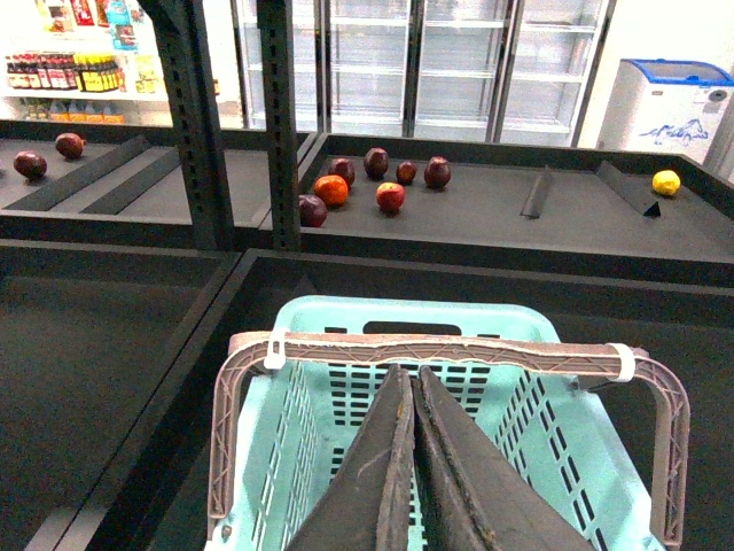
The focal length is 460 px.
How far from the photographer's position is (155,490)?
0.499 m

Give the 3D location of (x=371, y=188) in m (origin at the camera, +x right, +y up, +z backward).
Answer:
(0.013, 0.268, -1.335)

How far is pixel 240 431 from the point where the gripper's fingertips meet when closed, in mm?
265

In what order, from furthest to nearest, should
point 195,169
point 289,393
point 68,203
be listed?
point 68,203, point 195,169, point 289,393

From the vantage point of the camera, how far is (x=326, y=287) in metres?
0.832

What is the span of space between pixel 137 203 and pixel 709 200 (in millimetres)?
1585

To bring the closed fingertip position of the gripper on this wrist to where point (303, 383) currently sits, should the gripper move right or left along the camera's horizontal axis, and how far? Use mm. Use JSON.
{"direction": "left", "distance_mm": 78}

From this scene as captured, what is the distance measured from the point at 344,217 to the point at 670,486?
952 mm

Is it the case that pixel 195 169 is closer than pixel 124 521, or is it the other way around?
pixel 124 521

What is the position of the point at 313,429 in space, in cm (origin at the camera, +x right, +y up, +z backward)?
(-6.1, -17.3, -53.1)

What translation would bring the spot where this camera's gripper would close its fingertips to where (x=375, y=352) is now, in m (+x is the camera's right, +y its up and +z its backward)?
(-0.005, -0.023, -0.163)

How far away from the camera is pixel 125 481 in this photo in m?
0.449

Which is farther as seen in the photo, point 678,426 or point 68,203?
point 68,203

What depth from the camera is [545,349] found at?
268 mm

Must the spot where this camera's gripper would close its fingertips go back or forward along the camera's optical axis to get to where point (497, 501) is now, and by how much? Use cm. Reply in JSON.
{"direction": "back", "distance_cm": 4.1}

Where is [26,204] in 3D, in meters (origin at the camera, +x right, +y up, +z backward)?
(-0.837, 0.188, -1.118)

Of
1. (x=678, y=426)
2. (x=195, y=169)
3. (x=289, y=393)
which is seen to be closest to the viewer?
(x=678, y=426)

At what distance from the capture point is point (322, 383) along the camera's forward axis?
0.532m

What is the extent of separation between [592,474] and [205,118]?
727 mm

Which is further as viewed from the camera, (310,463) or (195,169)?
(195,169)

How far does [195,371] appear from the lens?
59.2 cm

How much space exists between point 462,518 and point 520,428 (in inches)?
17.98

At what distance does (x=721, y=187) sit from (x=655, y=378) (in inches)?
51.55

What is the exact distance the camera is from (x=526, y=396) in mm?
471

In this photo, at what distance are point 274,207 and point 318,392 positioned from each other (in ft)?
1.262

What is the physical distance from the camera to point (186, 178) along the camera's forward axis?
787 millimetres

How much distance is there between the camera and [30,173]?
4.213 feet
